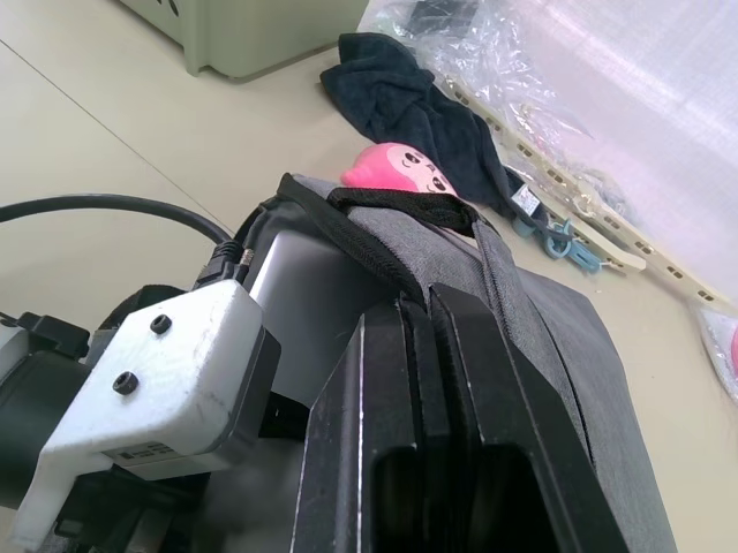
Question: Point to a round pink plush toy. Answer in JSON.
Answer: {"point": [398, 171]}

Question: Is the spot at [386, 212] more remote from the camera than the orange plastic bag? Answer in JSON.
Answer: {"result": null}

Question: From the camera, how far is the spot at [532, 68]? Give it in cm. Answer in JSON.
Answer: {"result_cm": 54.3}

Question: Which one's nearer, the spot at [471, 385] or the flat grey fabric laptop bag seen at [555, 334]? Answer in JSON.
Answer: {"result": "spot at [471, 385]"}

